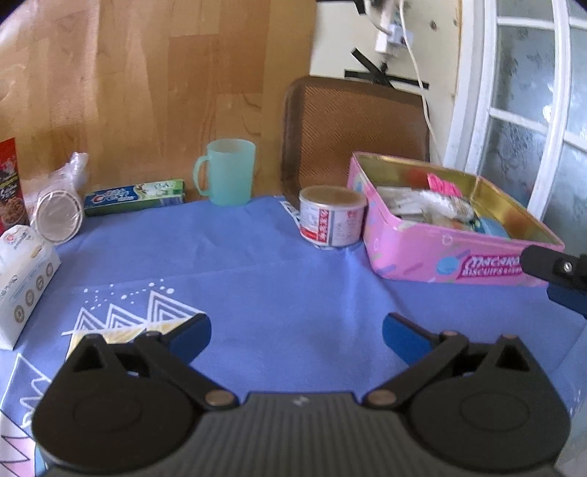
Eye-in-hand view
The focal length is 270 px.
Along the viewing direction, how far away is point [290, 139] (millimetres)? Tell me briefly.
495mm or so.

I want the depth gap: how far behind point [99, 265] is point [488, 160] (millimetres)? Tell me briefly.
Around 290mm deeper.

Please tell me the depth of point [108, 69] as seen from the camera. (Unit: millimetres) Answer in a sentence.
The depth is 339mm.

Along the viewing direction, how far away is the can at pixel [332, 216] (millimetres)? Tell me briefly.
Approximately 310mm.

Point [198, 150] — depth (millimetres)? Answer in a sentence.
Point [198, 150] sits about 483mm away.

